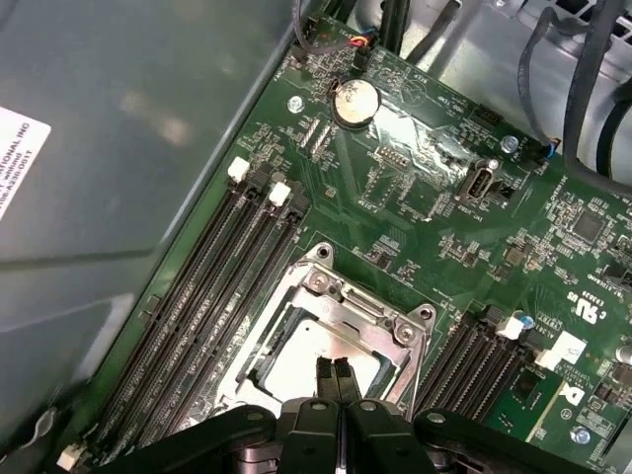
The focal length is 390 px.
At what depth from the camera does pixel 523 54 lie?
19.6 centimetres

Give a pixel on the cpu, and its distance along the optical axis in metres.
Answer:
(287,370), 0.179 metres

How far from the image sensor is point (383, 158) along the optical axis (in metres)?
0.184

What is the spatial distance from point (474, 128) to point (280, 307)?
0.124 metres

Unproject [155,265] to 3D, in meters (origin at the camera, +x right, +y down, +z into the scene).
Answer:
(-0.075, 0.010, 0.184)

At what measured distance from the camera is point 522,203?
184 mm

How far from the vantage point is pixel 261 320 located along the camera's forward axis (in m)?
0.184

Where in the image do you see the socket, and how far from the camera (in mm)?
(342, 302), 179 mm

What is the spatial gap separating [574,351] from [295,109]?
175mm

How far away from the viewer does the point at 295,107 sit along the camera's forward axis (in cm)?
18.2

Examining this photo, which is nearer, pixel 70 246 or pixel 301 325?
pixel 70 246

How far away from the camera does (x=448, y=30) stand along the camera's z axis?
197mm

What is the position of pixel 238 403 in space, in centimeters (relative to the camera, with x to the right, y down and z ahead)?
(-3.5, 7.4, 18.1)

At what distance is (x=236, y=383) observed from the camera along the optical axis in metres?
0.185

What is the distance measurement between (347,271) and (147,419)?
12.0 centimetres

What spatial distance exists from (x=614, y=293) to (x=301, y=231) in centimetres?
15.2

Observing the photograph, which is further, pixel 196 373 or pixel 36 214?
pixel 196 373

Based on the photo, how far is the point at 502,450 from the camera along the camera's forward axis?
0.092 m

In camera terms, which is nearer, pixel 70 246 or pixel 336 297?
pixel 70 246
